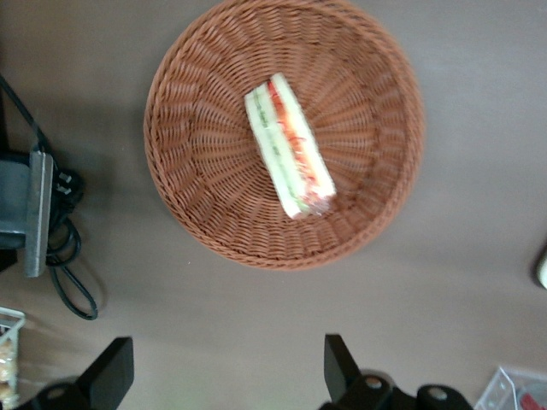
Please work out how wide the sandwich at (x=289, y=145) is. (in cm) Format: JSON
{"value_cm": 5.3}
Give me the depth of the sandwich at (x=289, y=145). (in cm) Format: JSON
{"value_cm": 31.2}
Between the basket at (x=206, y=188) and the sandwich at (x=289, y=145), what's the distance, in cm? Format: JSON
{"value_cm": 14.6}
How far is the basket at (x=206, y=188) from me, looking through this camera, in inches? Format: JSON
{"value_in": 16.3}
